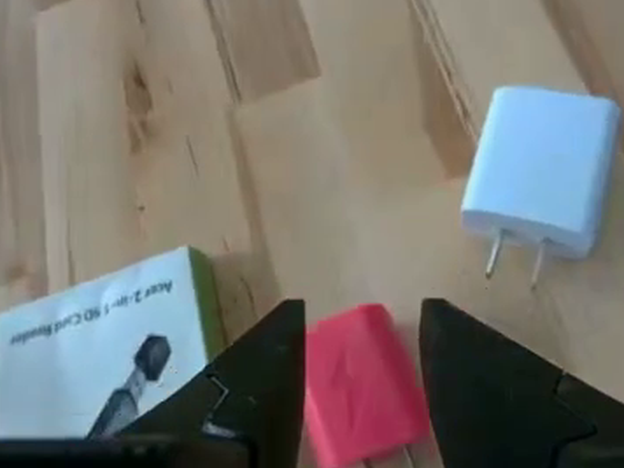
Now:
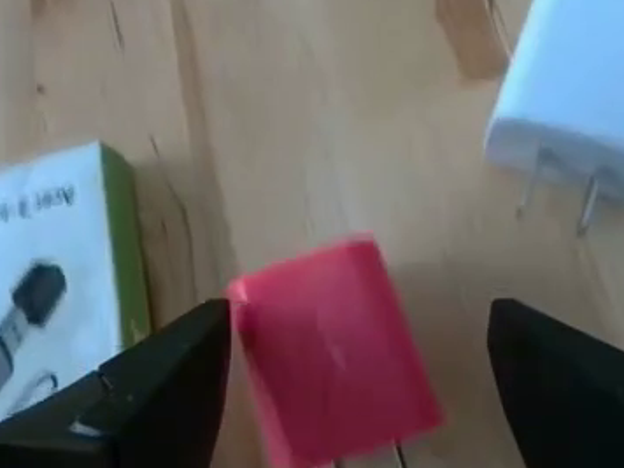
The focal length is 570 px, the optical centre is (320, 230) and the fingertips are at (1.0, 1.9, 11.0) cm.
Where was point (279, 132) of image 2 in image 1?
[315, 226]
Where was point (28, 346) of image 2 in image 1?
[147, 395]
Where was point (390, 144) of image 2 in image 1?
[395, 229]
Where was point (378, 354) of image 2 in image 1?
[386, 386]
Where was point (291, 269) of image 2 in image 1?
[324, 327]
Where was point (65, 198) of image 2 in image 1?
[166, 287]
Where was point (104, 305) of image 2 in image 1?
[197, 362]
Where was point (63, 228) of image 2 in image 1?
[166, 309]
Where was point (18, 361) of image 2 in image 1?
[141, 407]
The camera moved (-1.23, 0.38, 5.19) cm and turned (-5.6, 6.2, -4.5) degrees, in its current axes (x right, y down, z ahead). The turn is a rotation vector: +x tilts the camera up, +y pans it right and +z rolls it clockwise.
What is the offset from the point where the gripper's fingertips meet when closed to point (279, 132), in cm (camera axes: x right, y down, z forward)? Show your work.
In image 1: (315, 226)
Lens distortion: small
With the camera's turn undone = (315, 226) rotated by (5.6, -6.2, 4.5) degrees = (255, 167)
Shift in y = 167 - 132 = 35 px
Pixels from centre = 167 - 230 = -63 px
Depth = (focal length * move down - pixels from centre * move ahead) / shift = (570 * 0.38 - (-63) * 5.19) / 35 = (216.6 - (-326.97)) / 35 = 543.57 / 35 = 15.5 cm
Right of the camera = (x - centre x) * depth / focal length = (279 - 320) * 15.5 / 570 = -1.1 cm
Down from the camera = (y - centre y) * depth / focal length = (132 - 230) * 15.5 / 570 = -2.7 cm
From the fingertips = (right, down, depth) - fingertips = (-1.1, -2.7, 15.5) - (1.0, 1.9, 11.0) = (-2.1, -4.6, 4.5) cm
Between the fingers? no
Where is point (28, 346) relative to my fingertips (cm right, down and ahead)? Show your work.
In image 1: (147, 395)
Lens distortion: small
With the camera's turn undone = (147, 395) rotated by (5.6, -6.2, 4.5) degrees = (71, 325)
Shift in x = 71 - 28 = 43 px
Pixels from centre = 71 - 320 = -249 px
Depth = (focal length * move right - pixels from centre * move ahead) / shift = (570 * (-1.23) - (-249) * 5.19) / 43 = (-701.1 - (-1292.31)) / 43 = 591.21 / 43 = 13.7 cm
Right of the camera = (x - centre x) * depth / focal length = (28 - 320) * 13.7 / 570 = -7.0 cm
Down from the camera = (y - centre y) * depth / focal length = (346 - 230) * 13.7 / 570 = 2.8 cm
From the fingertips = (right, down, depth) - fingertips = (-7.0, 2.8, 13.7) - (1.0, 1.9, 11.0) = (-8.0, 0.9, 2.7) cm
Between the fingers? no
